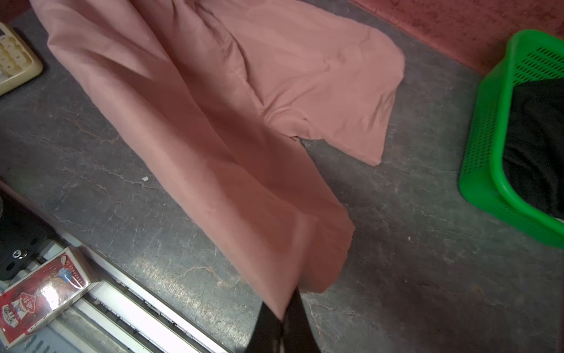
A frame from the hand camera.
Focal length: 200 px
Q1. Find the distance between the point at (108, 335) and the point at (332, 126).
[a] 45 centimetres
[b] 142 centimetres
[c] 80 centimetres
A1. a

Q2. Which sits further from the lens, the point at (108, 335) or the point at (445, 73)?
[a] the point at (445, 73)
[b] the point at (108, 335)
A2. a

Q3. Work out how far the point at (332, 126) is from the camera's viewpoint.
[a] 18 centimetres
[b] 37 centimetres
[c] 76 centimetres
A3. b

Q4. I need to know which of the point at (96, 301) and the point at (337, 111) is farther from the camera.
[a] the point at (96, 301)
[b] the point at (337, 111)
A4. b

